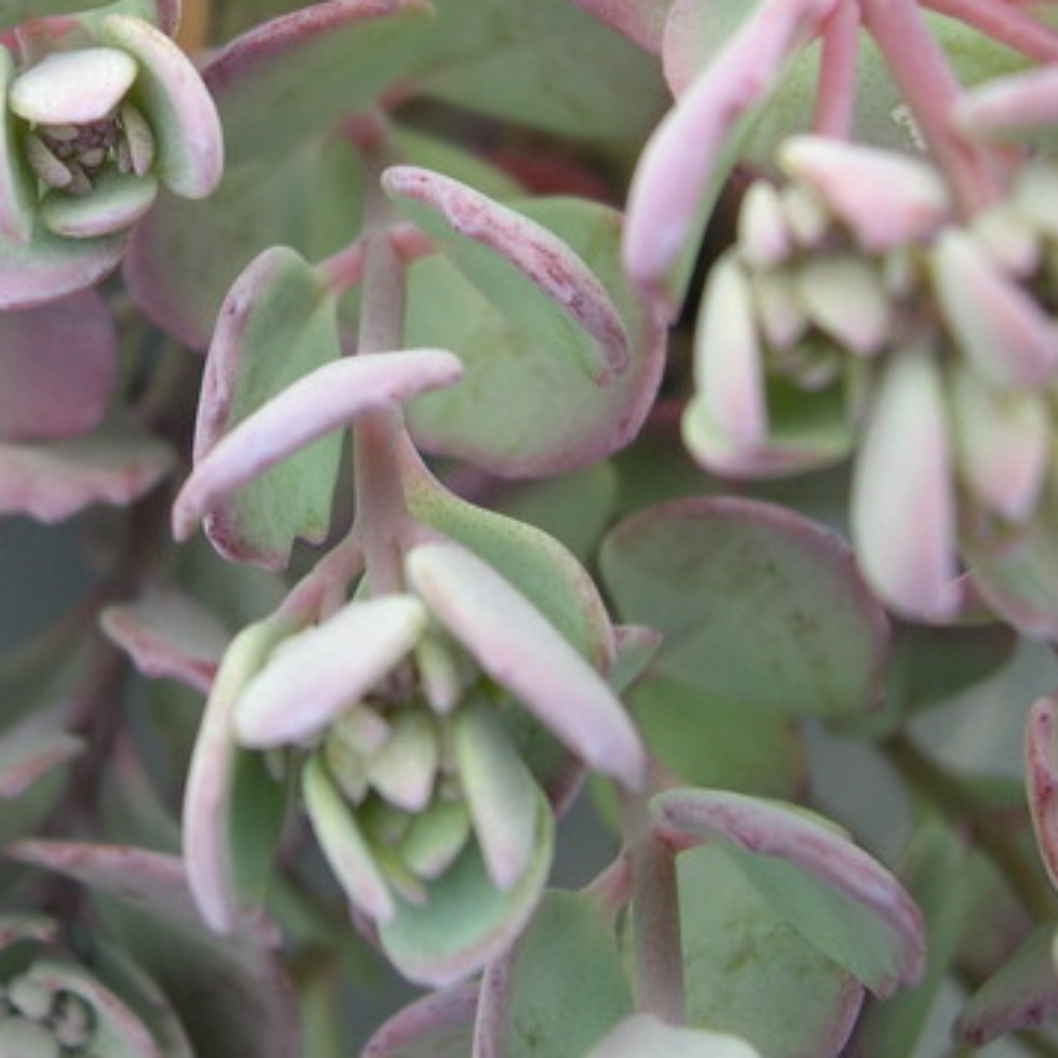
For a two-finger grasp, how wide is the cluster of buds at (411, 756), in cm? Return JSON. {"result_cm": 2.2}
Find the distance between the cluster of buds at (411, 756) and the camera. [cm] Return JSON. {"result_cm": 17.8}
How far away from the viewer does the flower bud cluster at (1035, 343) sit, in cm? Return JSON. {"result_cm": 15.3}
